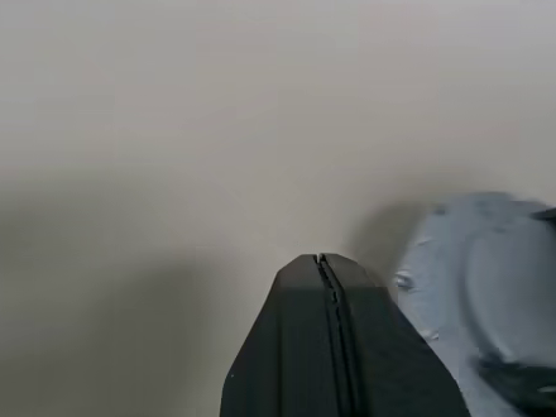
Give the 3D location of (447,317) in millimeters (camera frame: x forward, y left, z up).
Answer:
(141, -49, -31)

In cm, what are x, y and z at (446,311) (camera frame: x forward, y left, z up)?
(14.2, -4.8, -3.0)

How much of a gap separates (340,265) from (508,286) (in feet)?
0.28

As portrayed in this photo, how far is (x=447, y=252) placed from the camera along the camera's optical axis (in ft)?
0.51

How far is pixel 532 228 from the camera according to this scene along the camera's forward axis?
0.17 metres

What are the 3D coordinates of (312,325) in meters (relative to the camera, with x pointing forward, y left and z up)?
(0.067, -0.005, -0.016)

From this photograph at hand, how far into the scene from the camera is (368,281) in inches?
3.07

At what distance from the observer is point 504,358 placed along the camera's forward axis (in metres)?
0.13

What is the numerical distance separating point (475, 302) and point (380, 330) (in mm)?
87

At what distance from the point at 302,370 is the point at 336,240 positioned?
0.389 feet

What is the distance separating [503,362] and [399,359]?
86 millimetres

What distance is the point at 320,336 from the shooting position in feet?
0.22

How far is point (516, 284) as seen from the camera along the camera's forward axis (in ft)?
0.48

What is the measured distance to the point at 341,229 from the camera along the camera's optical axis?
0.595 feet

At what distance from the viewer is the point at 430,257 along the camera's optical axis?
0.15 meters

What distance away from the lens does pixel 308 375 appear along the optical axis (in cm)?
6.0
